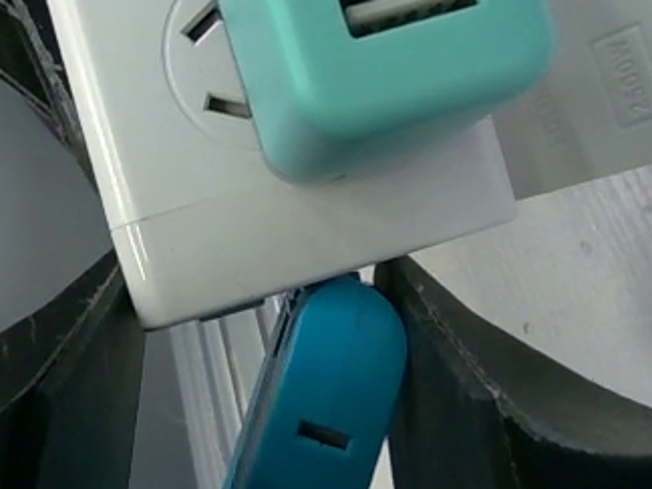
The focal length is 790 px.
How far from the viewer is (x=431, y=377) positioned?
100mm

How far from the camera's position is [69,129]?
0.149 m

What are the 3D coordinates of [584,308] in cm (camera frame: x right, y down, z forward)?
(8.6, 2.1, 27.5)

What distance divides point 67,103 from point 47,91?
0.90 inches

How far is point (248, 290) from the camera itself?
11.3 centimetres

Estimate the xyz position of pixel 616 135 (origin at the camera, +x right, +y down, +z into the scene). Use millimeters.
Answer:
(44, -17, 122)

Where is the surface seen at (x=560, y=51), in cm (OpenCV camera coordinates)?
(3.6, -3.0, 12.1)

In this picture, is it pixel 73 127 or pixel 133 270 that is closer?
pixel 133 270

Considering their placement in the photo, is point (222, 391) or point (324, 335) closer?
point (324, 335)

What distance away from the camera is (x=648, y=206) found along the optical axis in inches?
10.36

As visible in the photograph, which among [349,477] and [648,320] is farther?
[648,320]

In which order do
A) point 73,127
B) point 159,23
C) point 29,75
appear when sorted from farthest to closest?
1. point 29,75
2. point 73,127
3. point 159,23

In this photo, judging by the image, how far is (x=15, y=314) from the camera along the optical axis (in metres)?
0.625

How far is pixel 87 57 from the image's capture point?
10.9cm

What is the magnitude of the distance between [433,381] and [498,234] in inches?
8.40

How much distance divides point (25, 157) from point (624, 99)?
2.048 feet

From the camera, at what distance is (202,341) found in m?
0.433

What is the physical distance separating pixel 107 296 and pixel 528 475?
6.9 cm

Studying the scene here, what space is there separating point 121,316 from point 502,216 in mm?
58

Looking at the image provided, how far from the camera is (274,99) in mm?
85

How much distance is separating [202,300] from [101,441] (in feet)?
0.076

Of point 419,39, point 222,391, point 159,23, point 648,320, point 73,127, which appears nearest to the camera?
point 419,39

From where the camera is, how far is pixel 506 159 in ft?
0.429
